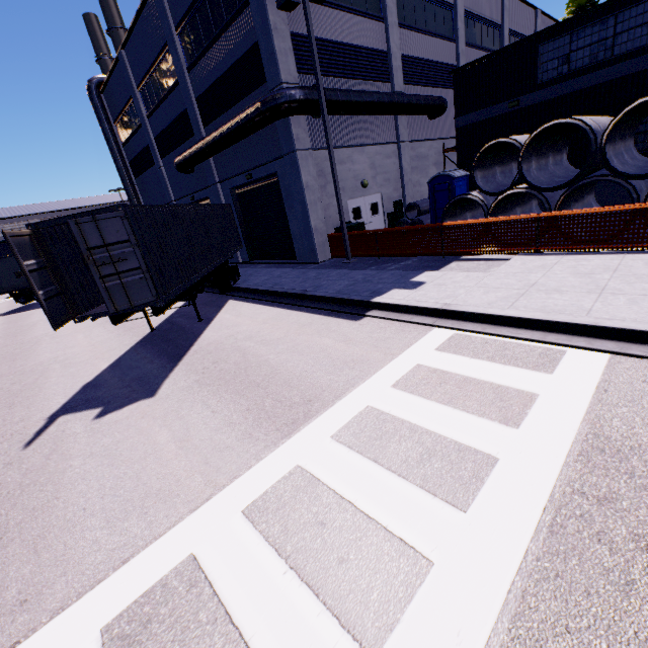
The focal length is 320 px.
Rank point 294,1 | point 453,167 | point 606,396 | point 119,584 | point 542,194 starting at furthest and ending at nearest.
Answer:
point 453,167
point 294,1
point 542,194
point 606,396
point 119,584

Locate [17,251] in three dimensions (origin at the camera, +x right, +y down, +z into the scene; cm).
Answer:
(-617, -146, 653)

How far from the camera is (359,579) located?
2.74 m

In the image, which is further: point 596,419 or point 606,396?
point 606,396

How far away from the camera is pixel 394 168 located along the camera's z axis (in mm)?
19344

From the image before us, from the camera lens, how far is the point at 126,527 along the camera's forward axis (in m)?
3.72

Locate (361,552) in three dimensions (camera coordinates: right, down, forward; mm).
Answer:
(345, 2073, 2941)

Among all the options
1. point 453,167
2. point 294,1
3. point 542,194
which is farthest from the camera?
point 453,167

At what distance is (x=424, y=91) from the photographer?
66.7 ft

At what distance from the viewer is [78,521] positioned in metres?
3.93

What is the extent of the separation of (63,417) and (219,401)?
3428mm

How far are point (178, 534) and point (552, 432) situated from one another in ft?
14.3

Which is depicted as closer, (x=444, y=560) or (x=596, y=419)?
(x=444, y=560)

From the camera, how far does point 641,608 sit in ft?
7.32

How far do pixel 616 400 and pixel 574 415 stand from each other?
2.04 ft

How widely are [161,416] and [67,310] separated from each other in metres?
4.30

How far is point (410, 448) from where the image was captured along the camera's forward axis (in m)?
3.98

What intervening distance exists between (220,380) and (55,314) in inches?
163

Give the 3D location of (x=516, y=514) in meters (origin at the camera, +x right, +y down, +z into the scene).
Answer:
(1.77, 1.75, 2.98)

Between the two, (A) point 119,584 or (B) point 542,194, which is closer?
(A) point 119,584

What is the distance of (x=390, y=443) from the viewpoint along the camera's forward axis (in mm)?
4105

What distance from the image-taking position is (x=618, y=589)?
7.69 ft

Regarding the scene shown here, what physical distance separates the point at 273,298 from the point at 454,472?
920 centimetres
